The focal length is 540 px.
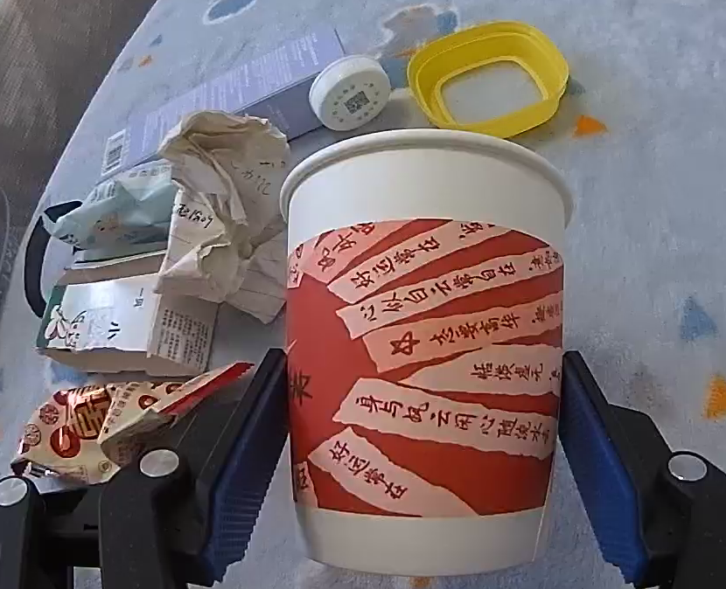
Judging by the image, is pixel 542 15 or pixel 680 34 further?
pixel 542 15

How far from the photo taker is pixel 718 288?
0.534 feet

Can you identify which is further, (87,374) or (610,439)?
(87,374)

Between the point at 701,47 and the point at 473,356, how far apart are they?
0.241 meters

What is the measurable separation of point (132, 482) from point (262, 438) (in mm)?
28

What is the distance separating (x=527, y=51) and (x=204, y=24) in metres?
0.272

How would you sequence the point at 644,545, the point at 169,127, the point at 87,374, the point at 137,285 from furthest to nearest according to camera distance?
1. the point at 169,127
2. the point at 87,374
3. the point at 137,285
4. the point at 644,545

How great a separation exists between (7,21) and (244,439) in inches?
35.42

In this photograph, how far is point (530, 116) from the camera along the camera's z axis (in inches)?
8.59

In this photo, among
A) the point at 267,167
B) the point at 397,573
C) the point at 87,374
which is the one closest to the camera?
the point at 397,573

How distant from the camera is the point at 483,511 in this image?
0.087 metres

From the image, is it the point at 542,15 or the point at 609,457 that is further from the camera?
the point at 542,15

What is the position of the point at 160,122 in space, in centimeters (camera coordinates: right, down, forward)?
(-11.3, -9.0, 26.8)

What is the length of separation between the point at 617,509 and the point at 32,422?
0.763ft

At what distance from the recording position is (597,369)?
16.7 cm

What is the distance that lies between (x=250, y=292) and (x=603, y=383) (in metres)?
0.134

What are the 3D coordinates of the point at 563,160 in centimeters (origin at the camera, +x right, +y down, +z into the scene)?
(8.5, -5.6, 21.1)

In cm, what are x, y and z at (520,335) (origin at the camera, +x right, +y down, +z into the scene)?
(2.8, 0.8, 9.3)

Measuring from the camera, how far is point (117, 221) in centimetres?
22.5

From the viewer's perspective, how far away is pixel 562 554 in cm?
14.3

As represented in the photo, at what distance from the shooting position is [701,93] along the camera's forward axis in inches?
7.98

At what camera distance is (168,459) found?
0.080 metres

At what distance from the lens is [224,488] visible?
78 mm
